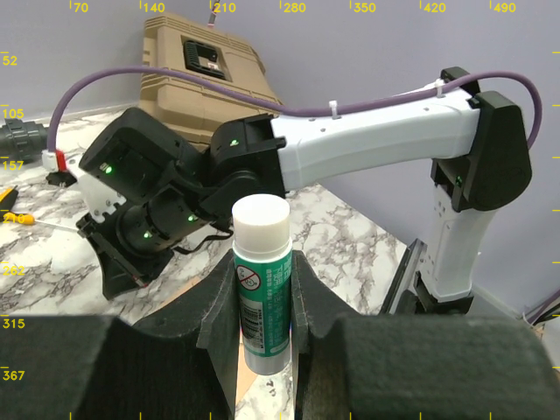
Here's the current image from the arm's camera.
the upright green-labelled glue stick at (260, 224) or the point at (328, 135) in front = The upright green-labelled glue stick at (260, 224)
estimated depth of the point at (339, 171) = 12.6 inches
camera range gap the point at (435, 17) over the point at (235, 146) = 14.2 inches
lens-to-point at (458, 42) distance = 25.8 inches
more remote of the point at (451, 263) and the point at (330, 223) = The point at (330, 223)
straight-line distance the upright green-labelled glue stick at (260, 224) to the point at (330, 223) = 27.2 inches
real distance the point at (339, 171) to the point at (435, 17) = 21.3 inches
